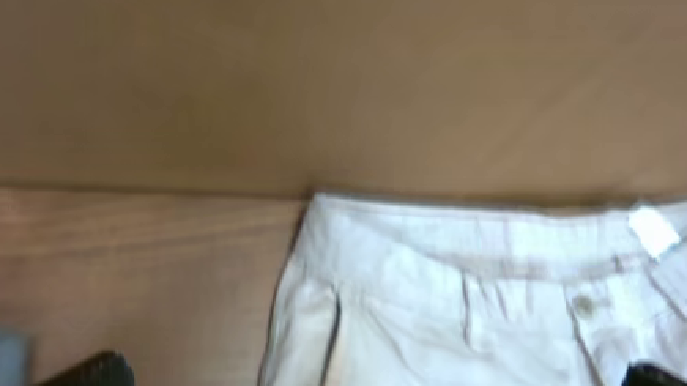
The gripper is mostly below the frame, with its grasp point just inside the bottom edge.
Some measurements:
**what depth is the beige shorts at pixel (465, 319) at
Measure in inches.**
14.6 inches

**Would the gripper have to move left or right to meet the beige shorts?**
right

